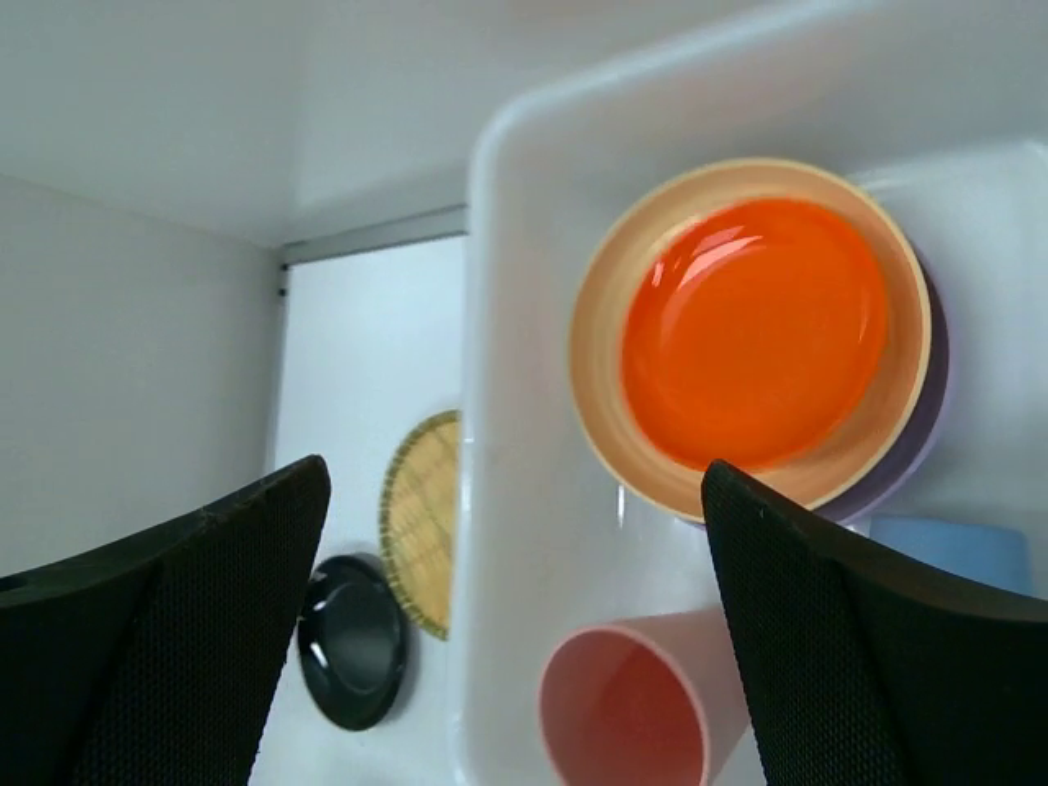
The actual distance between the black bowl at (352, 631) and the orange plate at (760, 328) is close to 44 cm.
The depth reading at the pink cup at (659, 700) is 32 cm.
